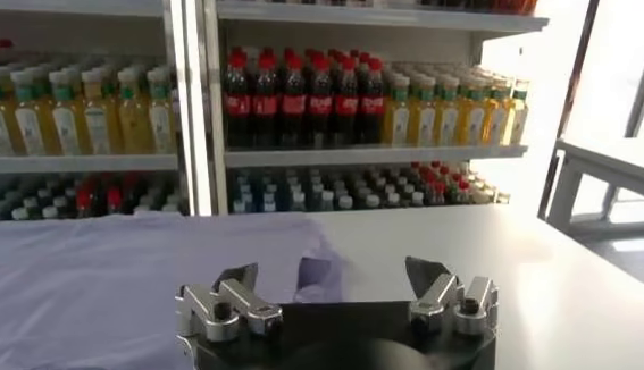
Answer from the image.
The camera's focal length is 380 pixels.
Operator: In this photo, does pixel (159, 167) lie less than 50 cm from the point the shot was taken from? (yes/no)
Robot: no
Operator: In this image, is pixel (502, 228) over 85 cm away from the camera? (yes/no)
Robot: no
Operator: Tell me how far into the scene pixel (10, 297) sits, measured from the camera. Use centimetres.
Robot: The estimated depth of pixel (10, 297) from the camera is 31.4 cm.
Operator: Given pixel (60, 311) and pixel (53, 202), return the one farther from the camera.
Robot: Looking at pixel (60, 311) and pixel (53, 202), the one further back is pixel (53, 202).
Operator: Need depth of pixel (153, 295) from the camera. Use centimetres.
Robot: From the lens, pixel (153, 295) is about 32.3 cm away.
